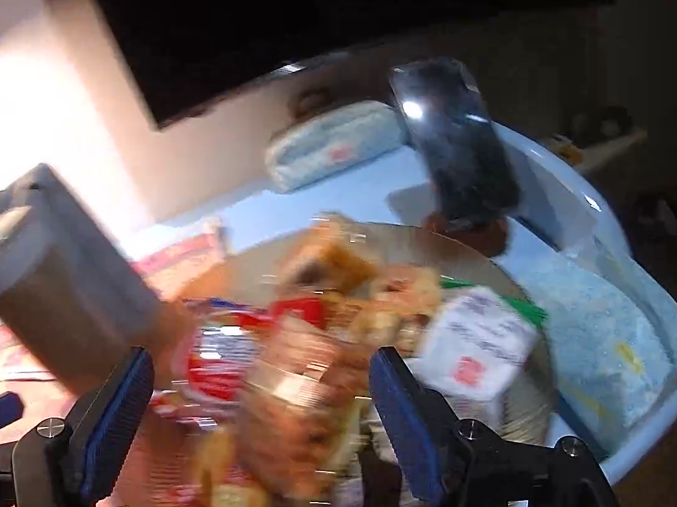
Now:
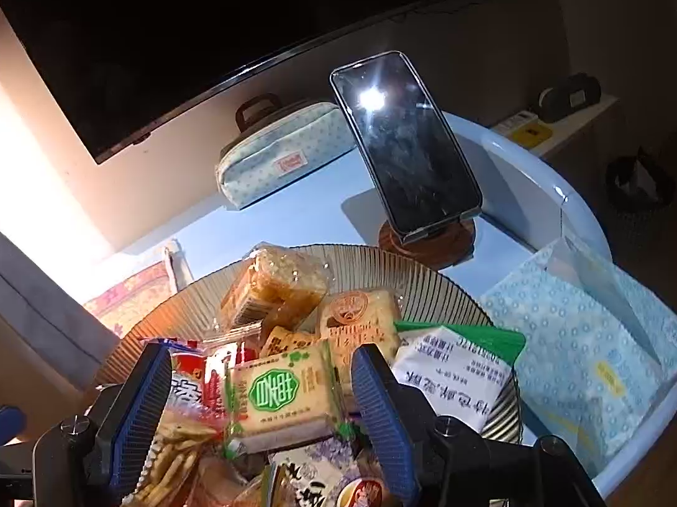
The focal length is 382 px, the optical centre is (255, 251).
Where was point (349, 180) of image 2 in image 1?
[394, 176]
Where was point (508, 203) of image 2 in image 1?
[542, 207]
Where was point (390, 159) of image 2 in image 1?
[442, 153]
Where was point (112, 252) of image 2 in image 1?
[152, 222]
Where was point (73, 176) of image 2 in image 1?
[125, 145]
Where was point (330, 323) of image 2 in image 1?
[384, 288]
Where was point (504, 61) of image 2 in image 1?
[544, 84]
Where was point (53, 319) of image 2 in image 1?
[105, 269]
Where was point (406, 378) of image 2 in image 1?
[459, 332]
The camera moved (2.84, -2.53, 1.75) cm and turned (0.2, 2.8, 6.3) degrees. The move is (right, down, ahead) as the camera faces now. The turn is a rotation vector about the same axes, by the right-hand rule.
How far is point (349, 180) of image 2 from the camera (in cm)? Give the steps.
Match in image 1: (394, 176)
Lens distortion: too large to triangulate
Estimated depth ≈ 45.3 cm
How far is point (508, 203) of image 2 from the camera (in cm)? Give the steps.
Match in image 1: (542, 207)
Lens distortion: too large to triangulate
Estimated depth ≈ 26.1 cm
